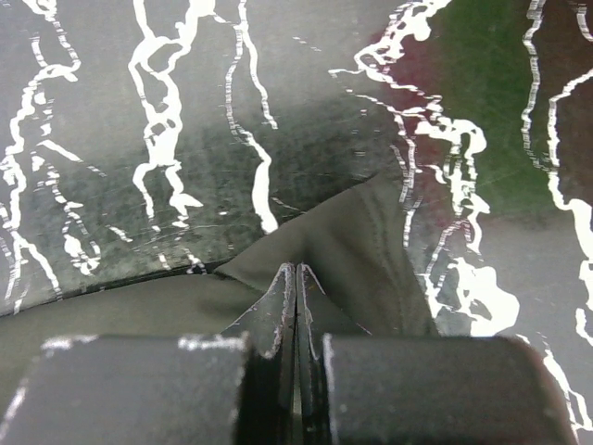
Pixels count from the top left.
- What's the straight distance from point [184, 152] over to point [469, 305]? I need it in meters. No need to be exact. Leave out the unit.
= 0.15
- I'd like the distance from the camera to point [469, 305]. I need it in meters. No need to be exact. Leave out the unit.
= 0.17
- Depth estimate for point [148, 250], please. I need it in meters. No need to be exact. Leave out the unit.
= 0.17
- What depth would a depth sensor at the camera report for point [9, 146]? I need it in meters. No need to be exact. Leave out the unit.
= 0.17
